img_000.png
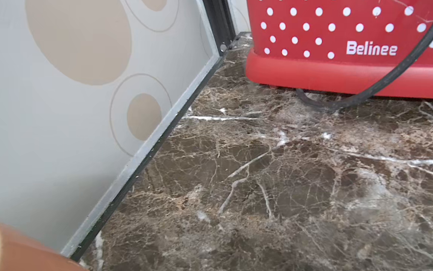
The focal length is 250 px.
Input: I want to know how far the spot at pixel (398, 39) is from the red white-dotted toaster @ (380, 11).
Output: 2.7 cm
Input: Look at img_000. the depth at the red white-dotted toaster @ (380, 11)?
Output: 19.1 cm
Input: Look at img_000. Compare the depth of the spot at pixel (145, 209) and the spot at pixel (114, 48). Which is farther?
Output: the spot at pixel (114, 48)
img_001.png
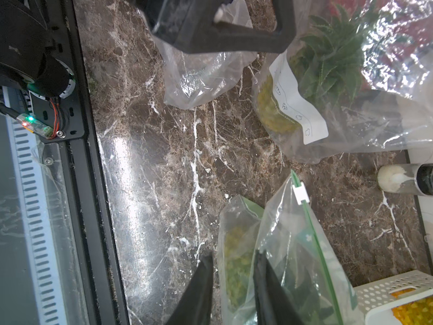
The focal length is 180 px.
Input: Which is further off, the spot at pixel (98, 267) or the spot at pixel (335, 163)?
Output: the spot at pixel (335, 163)
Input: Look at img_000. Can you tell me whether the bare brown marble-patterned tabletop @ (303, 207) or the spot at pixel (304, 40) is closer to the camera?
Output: the bare brown marble-patterned tabletop @ (303, 207)
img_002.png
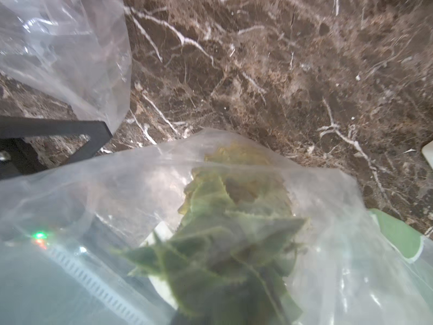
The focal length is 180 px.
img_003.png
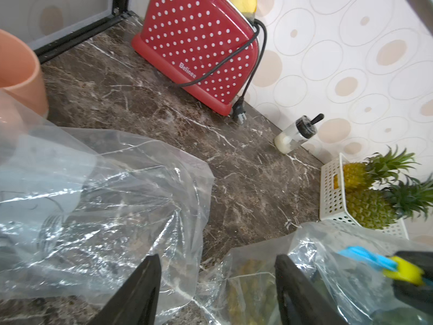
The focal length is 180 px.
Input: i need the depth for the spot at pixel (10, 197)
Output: 17.0 cm
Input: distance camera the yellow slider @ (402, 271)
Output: 8.7 cm
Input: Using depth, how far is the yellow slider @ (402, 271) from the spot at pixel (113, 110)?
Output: 40.3 cm
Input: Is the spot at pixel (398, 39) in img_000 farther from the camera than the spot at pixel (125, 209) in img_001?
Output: no
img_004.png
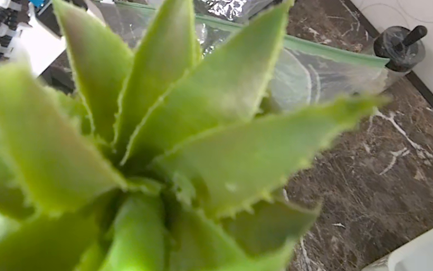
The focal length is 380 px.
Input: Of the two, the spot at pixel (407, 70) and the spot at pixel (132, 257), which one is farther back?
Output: the spot at pixel (407, 70)
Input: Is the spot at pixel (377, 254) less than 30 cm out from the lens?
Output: no
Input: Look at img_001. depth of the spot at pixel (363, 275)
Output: 40.2 cm
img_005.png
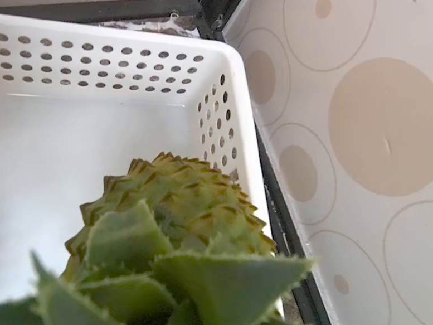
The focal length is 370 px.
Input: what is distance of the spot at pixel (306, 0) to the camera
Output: 36.3 cm
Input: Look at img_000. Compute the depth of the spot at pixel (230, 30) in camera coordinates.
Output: 47.0 cm
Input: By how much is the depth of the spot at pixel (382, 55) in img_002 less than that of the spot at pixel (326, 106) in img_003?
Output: 35.3 cm
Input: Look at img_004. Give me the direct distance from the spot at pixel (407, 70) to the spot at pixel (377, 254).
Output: 24.8 cm
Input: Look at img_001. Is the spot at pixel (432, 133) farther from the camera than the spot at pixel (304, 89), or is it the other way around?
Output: the spot at pixel (304, 89)
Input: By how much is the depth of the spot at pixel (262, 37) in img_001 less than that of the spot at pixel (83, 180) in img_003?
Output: 7.9 cm
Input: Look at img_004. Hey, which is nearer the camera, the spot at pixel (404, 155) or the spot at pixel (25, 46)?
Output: the spot at pixel (25, 46)
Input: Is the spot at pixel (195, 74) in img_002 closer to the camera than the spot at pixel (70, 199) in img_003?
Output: no
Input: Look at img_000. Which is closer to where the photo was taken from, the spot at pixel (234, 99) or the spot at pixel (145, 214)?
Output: the spot at pixel (145, 214)
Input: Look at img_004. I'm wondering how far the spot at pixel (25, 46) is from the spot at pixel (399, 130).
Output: 61.2 cm
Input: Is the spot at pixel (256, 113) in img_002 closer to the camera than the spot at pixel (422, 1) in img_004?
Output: yes
